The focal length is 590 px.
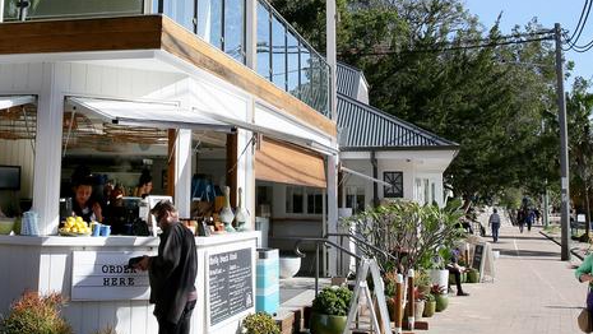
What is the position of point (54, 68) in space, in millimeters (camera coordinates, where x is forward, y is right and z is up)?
(5730, -2323, 946)

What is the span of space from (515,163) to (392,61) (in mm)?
8767

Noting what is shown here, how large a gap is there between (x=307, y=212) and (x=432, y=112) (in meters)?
14.2

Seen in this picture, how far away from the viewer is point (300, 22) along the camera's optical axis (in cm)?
2709

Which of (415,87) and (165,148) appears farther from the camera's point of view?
(415,87)

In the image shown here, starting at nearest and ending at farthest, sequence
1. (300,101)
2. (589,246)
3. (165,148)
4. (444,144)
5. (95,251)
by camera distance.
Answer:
(95,251)
(165,148)
(300,101)
(444,144)
(589,246)

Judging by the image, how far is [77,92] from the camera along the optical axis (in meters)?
5.81

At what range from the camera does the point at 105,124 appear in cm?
683

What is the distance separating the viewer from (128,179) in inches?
457

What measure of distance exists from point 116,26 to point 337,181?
869 centimetres

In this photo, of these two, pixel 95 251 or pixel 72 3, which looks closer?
pixel 95 251

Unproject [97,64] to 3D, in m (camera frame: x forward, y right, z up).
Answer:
(5.87, -1.96, 1.01)

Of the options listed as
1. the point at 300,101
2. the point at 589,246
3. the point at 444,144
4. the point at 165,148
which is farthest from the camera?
the point at 589,246

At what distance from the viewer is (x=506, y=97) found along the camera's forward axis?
93.1 feet

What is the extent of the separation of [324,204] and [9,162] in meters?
6.97

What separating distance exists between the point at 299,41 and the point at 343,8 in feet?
60.1

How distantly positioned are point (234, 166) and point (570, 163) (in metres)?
24.8

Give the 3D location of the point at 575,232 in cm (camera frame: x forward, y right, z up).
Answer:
(3644, 1733, -408)

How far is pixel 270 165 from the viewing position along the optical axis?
9.13 meters

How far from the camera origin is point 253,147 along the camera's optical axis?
842 centimetres

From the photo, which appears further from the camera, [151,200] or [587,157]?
[587,157]

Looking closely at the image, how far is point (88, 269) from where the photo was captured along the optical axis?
5.31 metres

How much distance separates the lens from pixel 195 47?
6.26 metres
